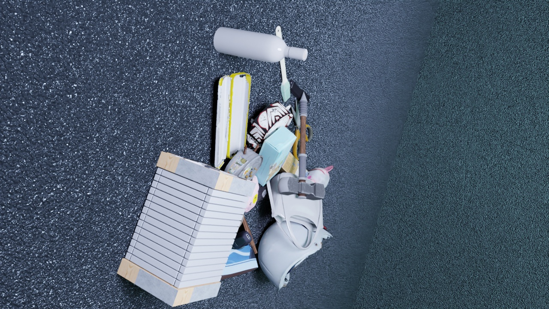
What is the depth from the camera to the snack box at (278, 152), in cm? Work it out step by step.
Opposite edges: (286, 127), (258, 183)
Real span across the view ≈ 16.3 cm
Span in pixels = √((286 − 258)² + (183 − 127)²) = 63 px
Focal length ≈ 390 px
Depth = focal length × real span / span in pixels = 390 × 16.3 / 63 = 100.9 cm
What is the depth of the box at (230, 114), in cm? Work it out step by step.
Opposite edges: (226, 75), (220, 168)
Real span across the view ≈ 21.3 cm
Span in pixels = √((226 − 220)² + (168 − 75)²) = 93 px
Depth = focal length × real span / span in pixels = 390 × 21.3 / 93 = 89.3 cm
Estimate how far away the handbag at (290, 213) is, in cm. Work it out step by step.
Opposite edges: (270, 180), (316, 236)
Real span across the view ≈ 21.0 cm
Span in pixels = √((316 − 270)² + (236 − 180)²) = 72 px
Depth = focal length × real span / span in pixels = 390 × 21.0 / 72 = 113.8 cm
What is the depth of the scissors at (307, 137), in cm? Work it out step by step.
Opposite edges: (297, 100), (297, 160)
Real span across the view ≈ 19.0 cm
Span in pixels = 160 − 100 = 60 px
Depth = focal length × real span / span in pixels = 390 × 19.0 / 60 = 123.5 cm
